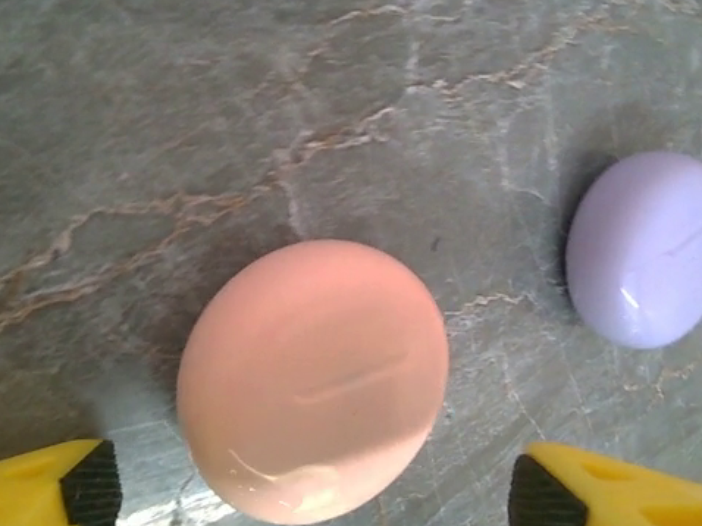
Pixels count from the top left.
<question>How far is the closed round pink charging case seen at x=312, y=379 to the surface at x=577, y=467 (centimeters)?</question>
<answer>3.9 centimeters.</answer>
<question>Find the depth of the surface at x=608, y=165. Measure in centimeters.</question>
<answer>15.4 centimeters.</answer>
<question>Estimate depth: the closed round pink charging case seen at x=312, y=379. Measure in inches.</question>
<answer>3.6 inches.</answer>
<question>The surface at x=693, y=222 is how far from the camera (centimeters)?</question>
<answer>14.2 centimeters.</answer>
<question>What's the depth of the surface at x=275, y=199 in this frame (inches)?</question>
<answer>4.0 inches.</answer>
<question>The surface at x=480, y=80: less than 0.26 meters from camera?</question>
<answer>Yes.</answer>
